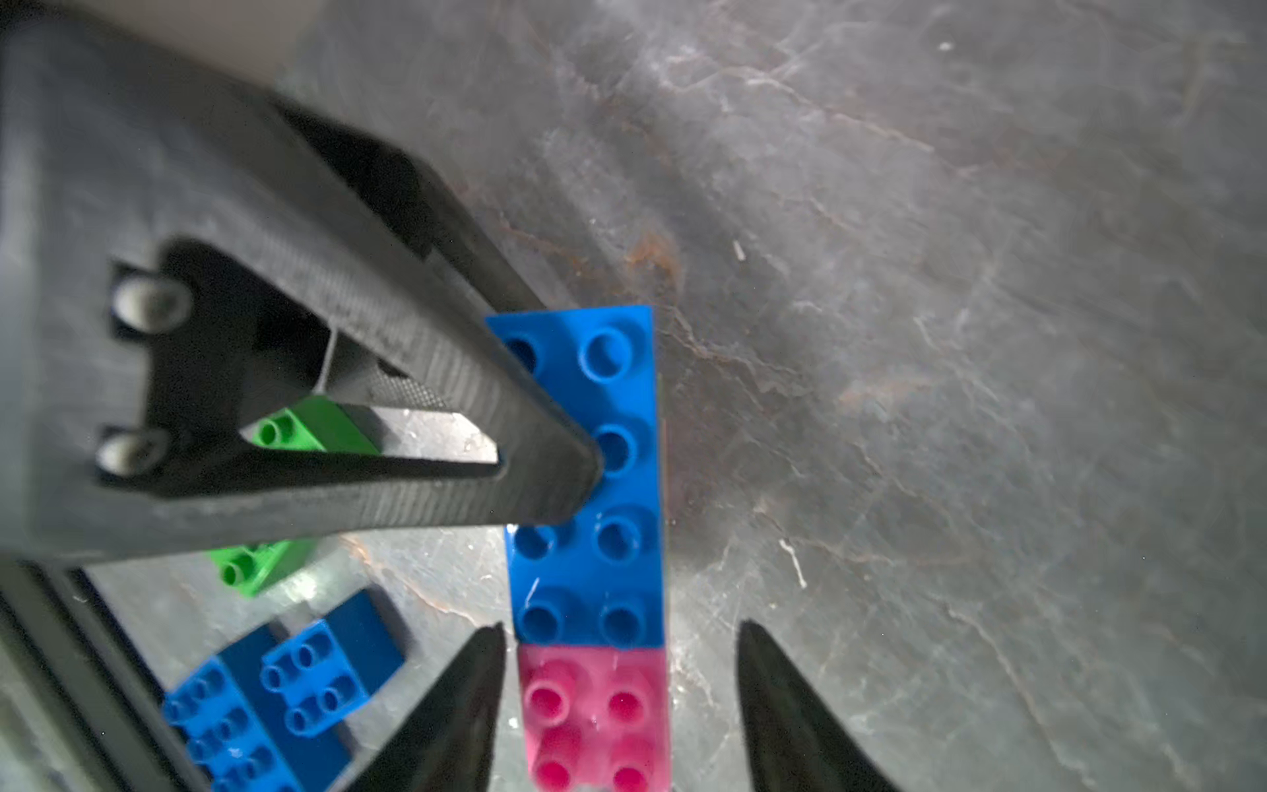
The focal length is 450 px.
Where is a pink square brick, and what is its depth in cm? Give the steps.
Pixel: (591, 691)
Edges: (524, 718), (668, 718)
Span in the image = 668 - 524 = 144 px
Actual span ≈ 2.9 cm
Depth = focal length * actual span / span in the image = 450 * 2.9 / 144 = 9.1 cm
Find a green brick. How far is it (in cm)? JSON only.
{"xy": [305, 427], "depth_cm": 14.8}
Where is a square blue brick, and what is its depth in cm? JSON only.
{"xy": [587, 567], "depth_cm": 8.5}
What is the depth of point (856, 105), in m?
0.125
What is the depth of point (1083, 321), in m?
0.119
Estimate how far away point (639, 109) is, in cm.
13.7
